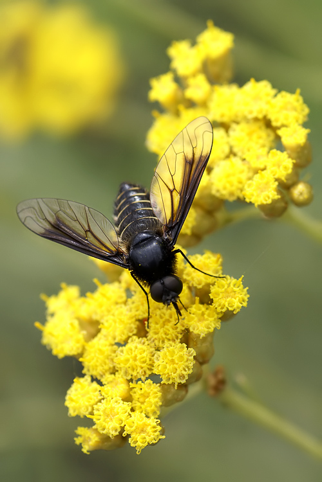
1. Quick one: depth of the tiny yellow floret located at (142, 430)?
6.9 centimeters
2. Estimate how far from the lens the flower cluster located at (237, 133) is.
7.8 centimeters
3. What's the range from the camera to the point at (275, 297)?
10.0 centimeters
4. Report the depth value at the point at (275, 75).
9.7 centimeters
5. depth from camera for the point at (297, 276)
10.0 centimeters
6. How much is the distance from the point at (18, 413) to the tiny yellow floret located at (142, 430)?
3.7 centimeters
